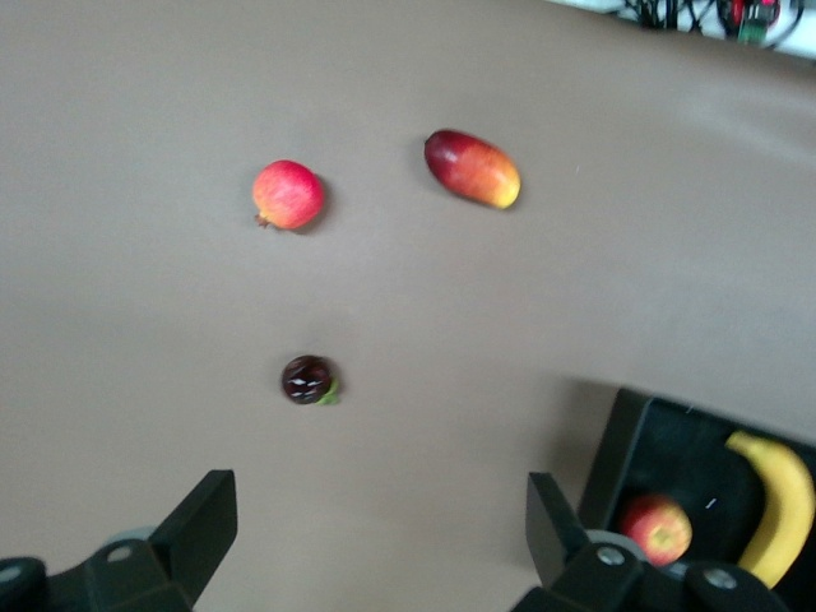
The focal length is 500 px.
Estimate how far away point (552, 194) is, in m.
0.60
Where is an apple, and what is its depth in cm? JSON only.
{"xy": [655, 522], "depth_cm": 54.9}
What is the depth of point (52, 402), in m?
0.66
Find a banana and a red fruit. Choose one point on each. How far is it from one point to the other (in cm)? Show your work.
Banana: pixel (774, 547), depth ≈ 57.9 cm
Red fruit: pixel (287, 191), depth ≈ 55.2 cm
Offset in the image plane ≈ 70.2 cm
Depth offset = 57.9 - 55.2 = 2.7 cm
Total distance = √(offset in the image plane² + depth offset²) = √(70.2² + 2.7²) = 70.3 cm
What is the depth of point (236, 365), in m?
0.64
